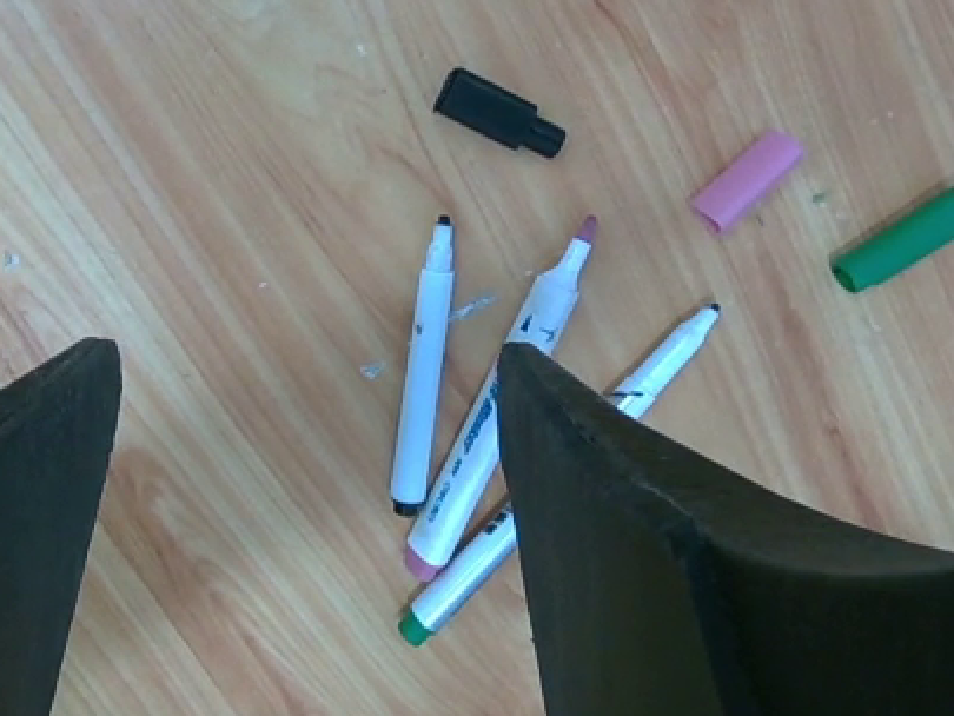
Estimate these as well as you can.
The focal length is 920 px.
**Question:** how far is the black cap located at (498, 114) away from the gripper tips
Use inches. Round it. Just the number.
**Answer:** 4

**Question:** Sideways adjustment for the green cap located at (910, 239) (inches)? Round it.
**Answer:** right 6

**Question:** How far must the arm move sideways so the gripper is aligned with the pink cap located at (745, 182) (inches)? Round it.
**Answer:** right 5

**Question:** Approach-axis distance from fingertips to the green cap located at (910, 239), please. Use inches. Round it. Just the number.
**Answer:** 3

